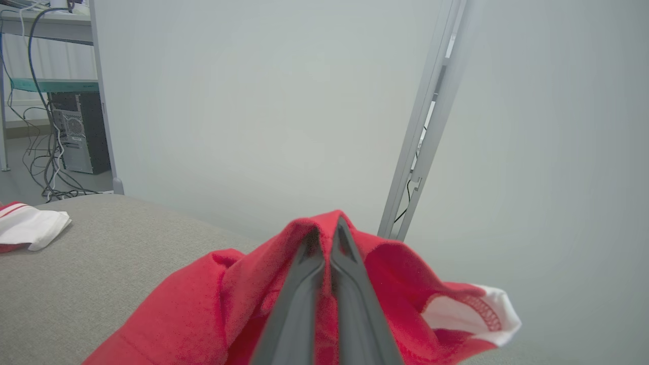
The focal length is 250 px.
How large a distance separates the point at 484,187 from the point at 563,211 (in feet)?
0.521

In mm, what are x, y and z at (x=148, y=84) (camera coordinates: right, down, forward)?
(-527, -353, 740)

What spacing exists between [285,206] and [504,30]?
0.627 m

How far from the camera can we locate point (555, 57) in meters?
0.433

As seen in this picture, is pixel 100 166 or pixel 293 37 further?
pixel 100 166

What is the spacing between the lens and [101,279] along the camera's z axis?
318mm

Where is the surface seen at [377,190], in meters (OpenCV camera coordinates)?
(0.137, -0.029, 0.630)

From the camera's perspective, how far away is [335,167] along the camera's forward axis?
645mm

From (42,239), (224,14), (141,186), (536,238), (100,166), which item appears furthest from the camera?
(100,166)

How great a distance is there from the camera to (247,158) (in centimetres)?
71.8

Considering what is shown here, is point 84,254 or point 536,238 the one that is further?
point 536,238

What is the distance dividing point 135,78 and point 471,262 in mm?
1086

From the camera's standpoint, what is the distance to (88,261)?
0.343 metres

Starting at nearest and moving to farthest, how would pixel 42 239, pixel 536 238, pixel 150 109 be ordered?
pixel 42 239
pixel 536 238
pixel 150 109

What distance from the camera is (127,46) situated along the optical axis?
28.33 inches

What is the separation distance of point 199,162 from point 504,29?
0.822 m

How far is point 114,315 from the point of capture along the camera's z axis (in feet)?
0.902

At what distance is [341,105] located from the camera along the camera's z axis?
23.32 inches

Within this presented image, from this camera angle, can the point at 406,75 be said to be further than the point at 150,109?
No

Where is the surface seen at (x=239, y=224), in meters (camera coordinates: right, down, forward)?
(-0.273, 0.075, 0.805)

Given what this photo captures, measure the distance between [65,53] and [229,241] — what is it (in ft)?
7.432

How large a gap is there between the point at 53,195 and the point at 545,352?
1.930m

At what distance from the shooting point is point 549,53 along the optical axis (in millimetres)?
434
